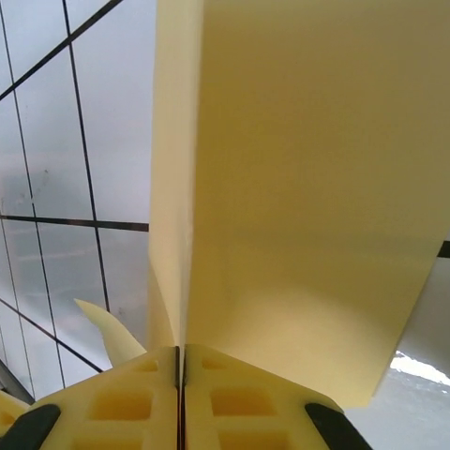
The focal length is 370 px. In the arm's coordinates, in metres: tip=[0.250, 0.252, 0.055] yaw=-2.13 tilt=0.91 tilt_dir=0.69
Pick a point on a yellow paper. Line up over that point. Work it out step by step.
Yellow paper: pixel (322, 152)
Spot straight below the gripper: (285, 315)
Offset right in the image ≈ 0.010 m
Offset up in the image ≈ 0.052 m
Image right, in the arm's axes = (cos(yaw), sin(yaw)) = (cos(-2.13), sin(-2.13)) = (-0.531, -0.848)
Image up, in the arm's axes = (-sin(yaw), cos(yaw)) = (0.848, -0.531)
Move = offset right × image right + offset up × image up = 0.010 × (-0.531, -0.848) + 0.052 × (0.848, -0.531) = (0.039, -0.036) m
Goal = tip + move = (0.250, 0.252) + (0.039, -0.036) = (0.289, 0.216) m
Distance to move = √(0.039² + (-0.036)²) = 0.053 m
Lined up to begin with (within 0.02 m)? 0.053 ≥ 0.02, so no
